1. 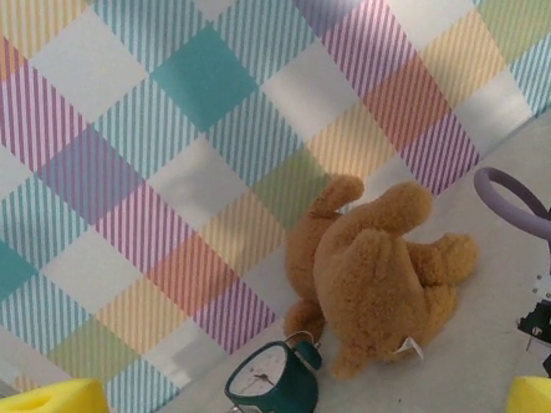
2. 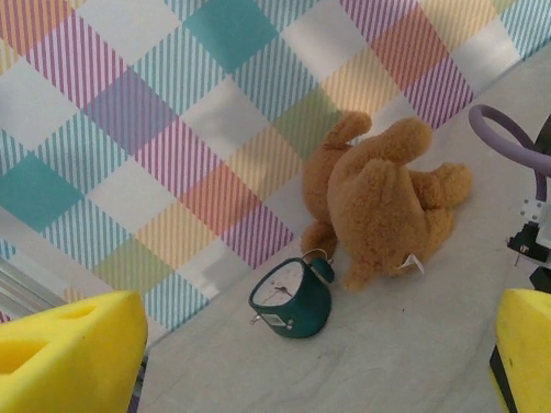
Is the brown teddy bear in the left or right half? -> Right
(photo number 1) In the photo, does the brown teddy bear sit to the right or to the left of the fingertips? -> Right
